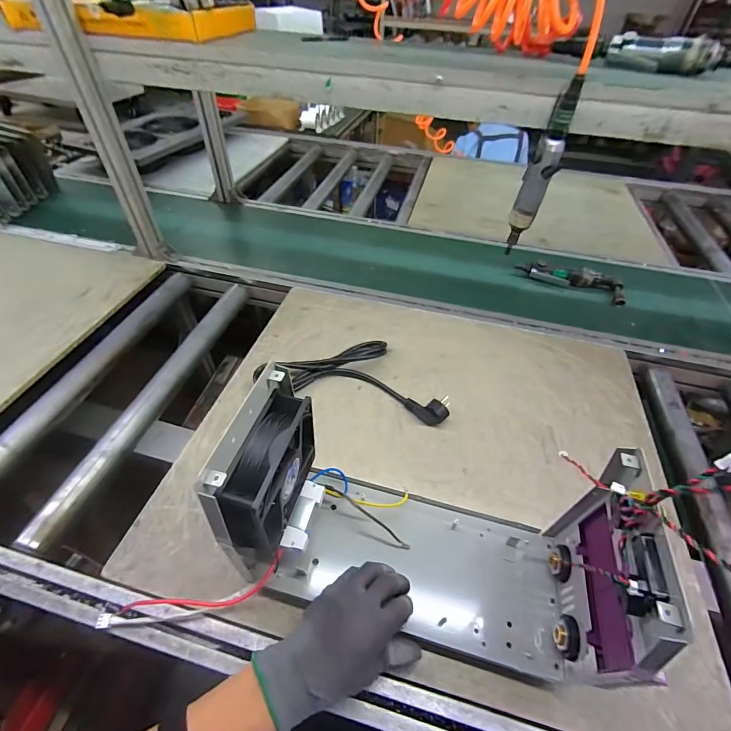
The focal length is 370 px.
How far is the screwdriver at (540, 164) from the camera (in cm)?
59.5
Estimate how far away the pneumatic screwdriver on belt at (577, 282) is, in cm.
87.0
